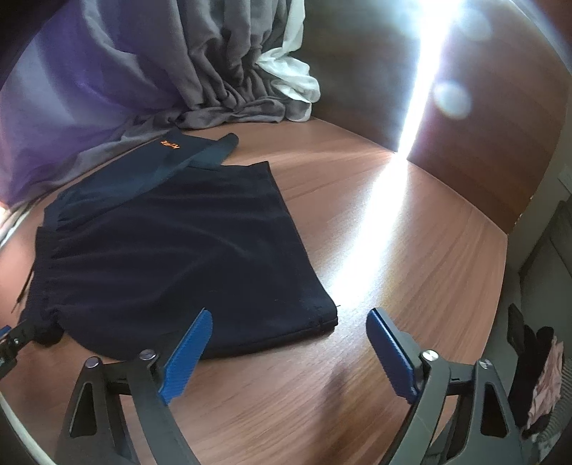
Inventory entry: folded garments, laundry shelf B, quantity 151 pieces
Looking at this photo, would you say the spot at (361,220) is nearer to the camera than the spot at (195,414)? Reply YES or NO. NO.
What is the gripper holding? Nothing, its jaws are open
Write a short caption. Dark garment laid out on a wooden table in front of an open gripper.
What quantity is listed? 151 pieces
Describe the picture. An open gripper with blue-padded fingers is over a shiny wooden table where a dark piece of clothing lies, with grey and purple fabric behind it.
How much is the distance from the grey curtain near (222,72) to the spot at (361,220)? 40.4 cm.
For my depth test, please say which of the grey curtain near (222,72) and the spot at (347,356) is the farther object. The grey curtain near (222,72).
